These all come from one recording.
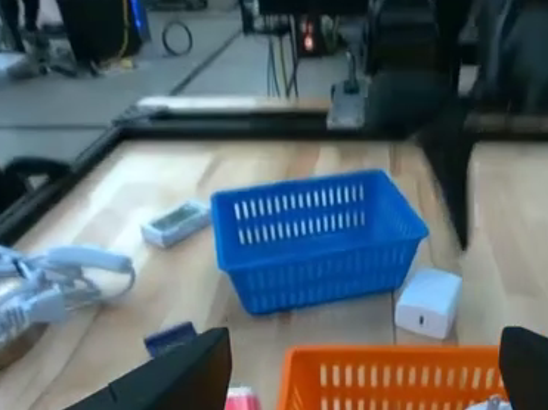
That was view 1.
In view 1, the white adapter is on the right.
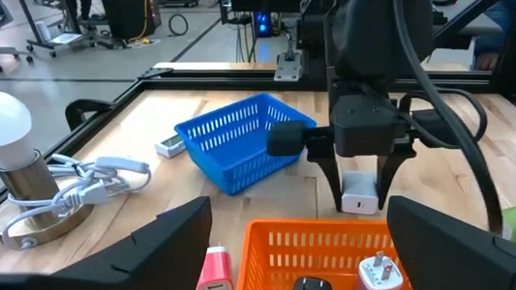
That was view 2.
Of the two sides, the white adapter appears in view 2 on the right.
